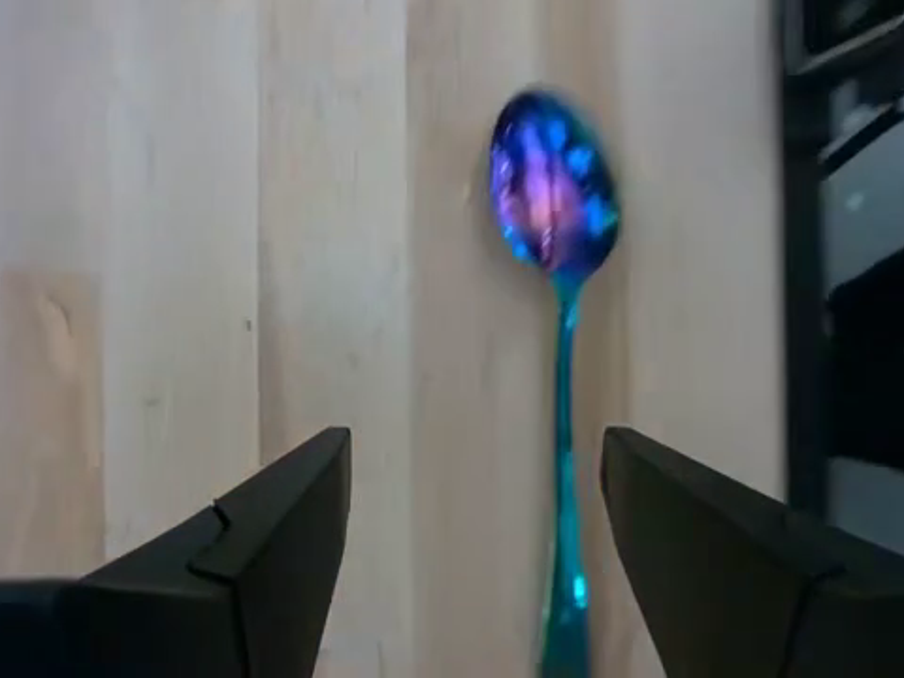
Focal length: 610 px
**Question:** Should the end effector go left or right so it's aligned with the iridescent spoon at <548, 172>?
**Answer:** Right.

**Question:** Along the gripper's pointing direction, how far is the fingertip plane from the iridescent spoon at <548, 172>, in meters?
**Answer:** 0.107 meters.

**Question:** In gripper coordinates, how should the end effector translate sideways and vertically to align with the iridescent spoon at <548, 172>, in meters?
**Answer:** Right 0.029 meters / up 0.040 meters.

